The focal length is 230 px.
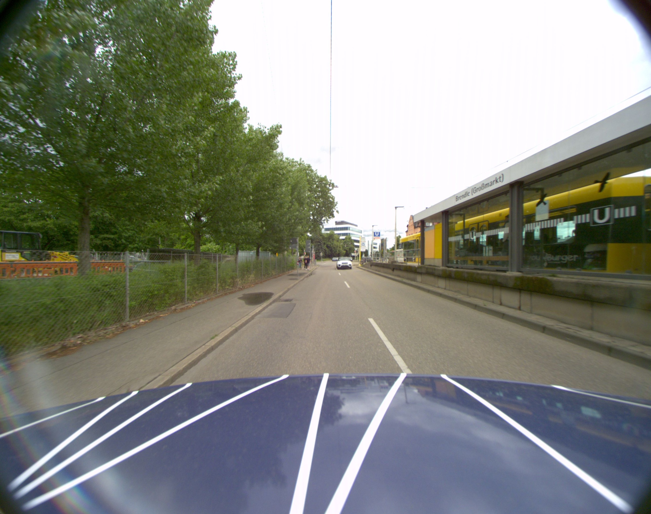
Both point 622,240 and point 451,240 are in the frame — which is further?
point 451,240

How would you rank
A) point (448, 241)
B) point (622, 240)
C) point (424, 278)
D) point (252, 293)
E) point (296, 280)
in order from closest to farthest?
1. point (622, 240)
2. point (448, 241)
3. point (252, 293)
4. point (424, 278)
5. point (296, 280)

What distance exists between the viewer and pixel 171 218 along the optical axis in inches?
263

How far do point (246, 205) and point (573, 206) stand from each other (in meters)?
11.8

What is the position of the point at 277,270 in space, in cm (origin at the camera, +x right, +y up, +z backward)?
(-410, -90, -1887)

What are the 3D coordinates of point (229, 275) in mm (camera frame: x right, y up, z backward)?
(-4283, -709, -10027)

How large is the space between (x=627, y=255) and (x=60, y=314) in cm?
1249

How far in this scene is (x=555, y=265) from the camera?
7198mm

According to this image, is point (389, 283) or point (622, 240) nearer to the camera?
point (622, 240)

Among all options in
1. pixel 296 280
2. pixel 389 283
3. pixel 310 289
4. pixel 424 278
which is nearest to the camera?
pixel 424 278

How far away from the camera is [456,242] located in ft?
28.2

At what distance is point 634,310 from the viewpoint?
133 inches

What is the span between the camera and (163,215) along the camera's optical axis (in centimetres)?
601

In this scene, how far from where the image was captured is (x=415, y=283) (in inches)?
483

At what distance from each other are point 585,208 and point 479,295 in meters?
3.67

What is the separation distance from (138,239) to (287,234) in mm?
30607

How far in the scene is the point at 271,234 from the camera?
16559mm

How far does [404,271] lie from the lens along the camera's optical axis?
44.9ft

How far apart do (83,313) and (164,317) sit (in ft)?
5.39

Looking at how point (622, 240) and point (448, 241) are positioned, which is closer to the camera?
point (622, 240)

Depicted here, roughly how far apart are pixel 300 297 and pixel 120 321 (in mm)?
6105

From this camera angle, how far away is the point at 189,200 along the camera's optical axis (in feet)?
19.9

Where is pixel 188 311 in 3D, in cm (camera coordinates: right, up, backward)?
(-415, -156, -686)
